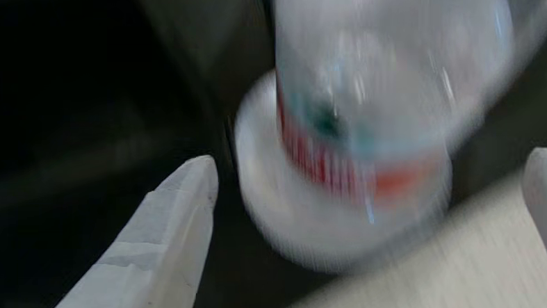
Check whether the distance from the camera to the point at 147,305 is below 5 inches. Yes.
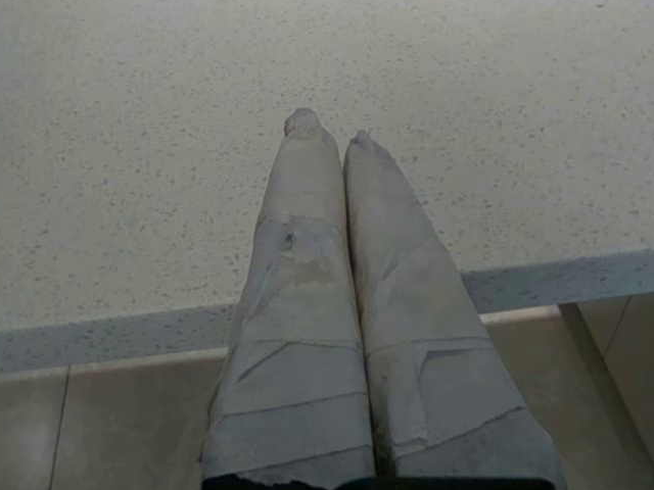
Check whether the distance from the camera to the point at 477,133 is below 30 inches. Yes.
